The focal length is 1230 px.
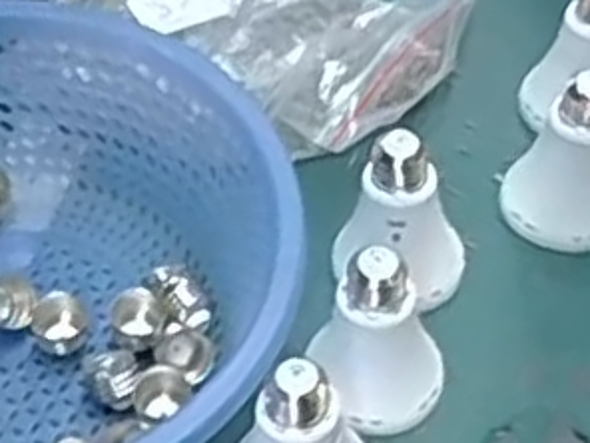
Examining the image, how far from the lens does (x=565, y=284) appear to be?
0.626 metres

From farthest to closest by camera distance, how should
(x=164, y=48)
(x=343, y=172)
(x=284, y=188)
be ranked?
(x=343, y=172) > (x=164, y=48) > (x=284, y=188)

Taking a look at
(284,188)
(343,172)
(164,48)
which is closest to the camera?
(284,188)

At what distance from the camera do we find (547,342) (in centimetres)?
60.1

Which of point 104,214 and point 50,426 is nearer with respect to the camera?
point 50,426

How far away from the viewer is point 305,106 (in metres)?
0.675

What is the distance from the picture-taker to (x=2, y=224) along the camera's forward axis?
25.40 inches

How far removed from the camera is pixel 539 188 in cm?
64.6

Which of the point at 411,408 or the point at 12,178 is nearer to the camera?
the point at 411,408

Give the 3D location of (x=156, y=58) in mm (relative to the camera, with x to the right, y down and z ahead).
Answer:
(-68, -79, 601)

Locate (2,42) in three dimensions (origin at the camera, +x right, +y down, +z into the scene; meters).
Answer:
(-0.146, -0.089, 0.613)

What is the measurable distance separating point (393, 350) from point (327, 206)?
121mm

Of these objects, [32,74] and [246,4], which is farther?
[246,4]

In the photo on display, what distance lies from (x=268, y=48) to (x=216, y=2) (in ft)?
0.138

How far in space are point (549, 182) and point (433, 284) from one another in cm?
8.8

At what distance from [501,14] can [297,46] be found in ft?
0.572

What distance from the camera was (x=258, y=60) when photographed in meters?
0.698

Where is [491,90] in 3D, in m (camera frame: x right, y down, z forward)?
(0.114, -0.076, 0.735)

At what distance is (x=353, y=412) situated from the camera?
567 millimetres

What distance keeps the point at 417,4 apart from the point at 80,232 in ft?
0.795

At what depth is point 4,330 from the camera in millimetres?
601

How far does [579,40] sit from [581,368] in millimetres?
175

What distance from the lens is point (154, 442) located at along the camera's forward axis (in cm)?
49.5
